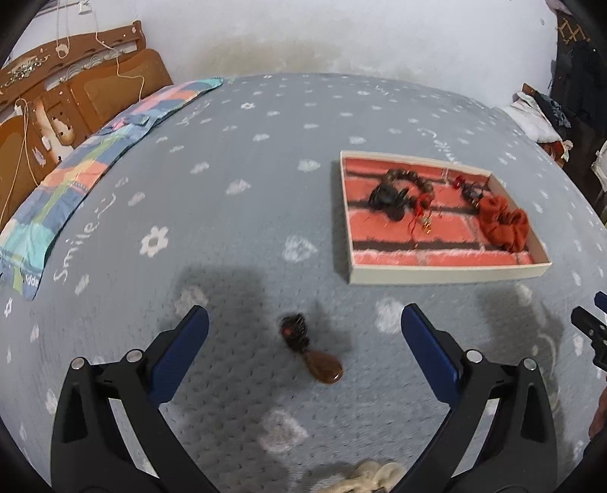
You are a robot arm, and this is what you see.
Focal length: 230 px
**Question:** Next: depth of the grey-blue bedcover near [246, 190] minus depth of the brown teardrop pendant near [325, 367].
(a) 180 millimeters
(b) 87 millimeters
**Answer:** (a) 180 millimeters

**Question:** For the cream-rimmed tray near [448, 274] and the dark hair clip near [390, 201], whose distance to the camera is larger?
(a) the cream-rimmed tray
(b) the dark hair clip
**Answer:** (b) the dark hair clip

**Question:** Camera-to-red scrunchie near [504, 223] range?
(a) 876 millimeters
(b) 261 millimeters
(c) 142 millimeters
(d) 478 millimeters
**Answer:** (b) 261 millimeters

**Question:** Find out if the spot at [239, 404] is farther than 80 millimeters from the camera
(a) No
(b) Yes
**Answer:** (b) Yes

